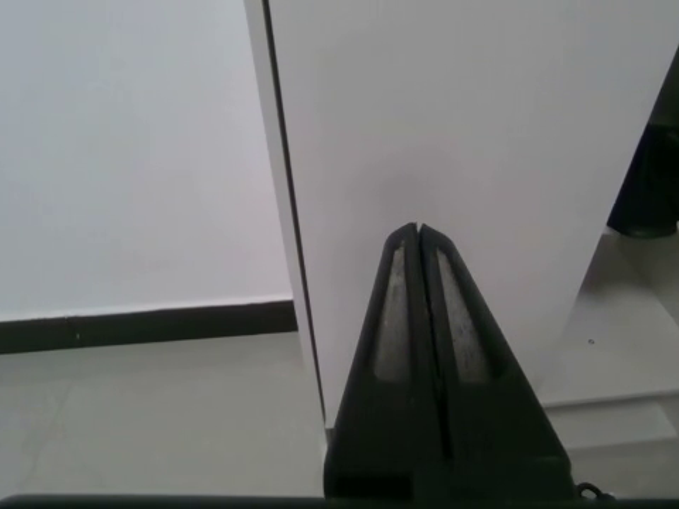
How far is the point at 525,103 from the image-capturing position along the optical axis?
0.762 feet

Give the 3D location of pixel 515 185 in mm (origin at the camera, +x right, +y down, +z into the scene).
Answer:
(104, -40, 265)

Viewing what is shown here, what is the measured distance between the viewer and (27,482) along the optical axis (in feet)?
1.819

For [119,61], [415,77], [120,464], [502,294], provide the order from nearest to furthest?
[415,77] < [502,294] < [119,61] < [120,464]

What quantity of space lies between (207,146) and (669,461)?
0.643 metres

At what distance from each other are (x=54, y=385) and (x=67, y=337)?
64 millimetres

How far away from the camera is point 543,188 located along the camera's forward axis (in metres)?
0.268

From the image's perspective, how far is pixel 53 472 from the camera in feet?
1.839

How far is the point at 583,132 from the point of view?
0.804 feet

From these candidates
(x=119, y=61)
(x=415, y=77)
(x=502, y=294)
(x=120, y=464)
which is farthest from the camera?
(x=120, y=464)

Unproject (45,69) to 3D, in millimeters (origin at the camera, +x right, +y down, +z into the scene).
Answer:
(-267, -169, 450)

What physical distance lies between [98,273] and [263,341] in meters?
0.227

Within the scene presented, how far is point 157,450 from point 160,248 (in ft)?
0.792

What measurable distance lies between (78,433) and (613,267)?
2.317ft

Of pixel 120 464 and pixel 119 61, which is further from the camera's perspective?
pixel 120 464

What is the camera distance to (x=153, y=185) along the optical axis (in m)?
0.529

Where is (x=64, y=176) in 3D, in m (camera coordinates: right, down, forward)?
(-0.290, -0.083, 0.519)

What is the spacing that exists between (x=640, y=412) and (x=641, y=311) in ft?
0.421

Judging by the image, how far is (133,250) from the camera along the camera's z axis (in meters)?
0.586

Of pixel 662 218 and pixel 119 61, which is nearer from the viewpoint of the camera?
pixel 662 218

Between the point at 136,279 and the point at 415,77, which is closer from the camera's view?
the point at 415,77

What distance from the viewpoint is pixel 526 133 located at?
24.3 cm

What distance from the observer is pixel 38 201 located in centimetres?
53.8
